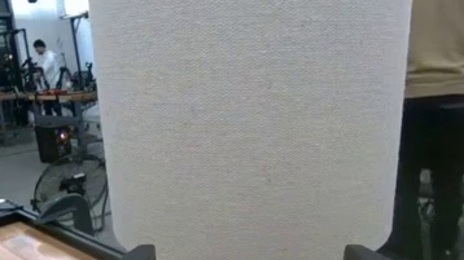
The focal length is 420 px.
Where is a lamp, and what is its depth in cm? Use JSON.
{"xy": [249, 42], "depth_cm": 17.1}
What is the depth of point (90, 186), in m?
2.794
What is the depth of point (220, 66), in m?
0.175
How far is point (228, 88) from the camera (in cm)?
17.7
